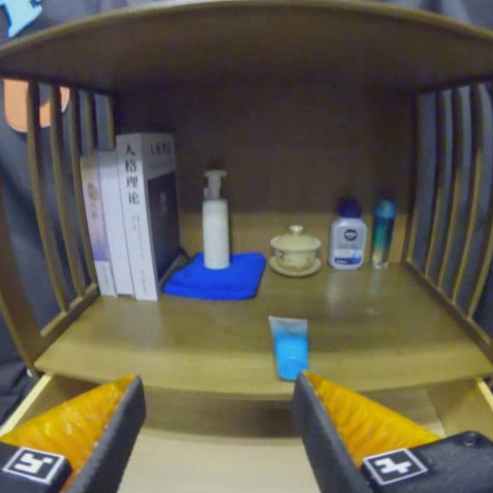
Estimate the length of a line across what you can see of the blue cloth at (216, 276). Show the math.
Actual size ≈ 13.8 cm
Opposite edges: (172, 276), (261, 276)
Size in pixels = 261 - 172 = 89 px
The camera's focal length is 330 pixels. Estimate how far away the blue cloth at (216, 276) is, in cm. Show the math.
Depth = focal length · actual size / size in pixels = 330 · 13.8 / 89 = 51.2 cm
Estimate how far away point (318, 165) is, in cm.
53.6
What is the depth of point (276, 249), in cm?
53.5
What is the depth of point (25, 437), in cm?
7.8
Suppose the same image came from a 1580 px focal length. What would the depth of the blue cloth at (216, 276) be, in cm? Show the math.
Depth = focal length · actual size / size in pixels = 1580 · 13.8 / 89 = 245.0 cm
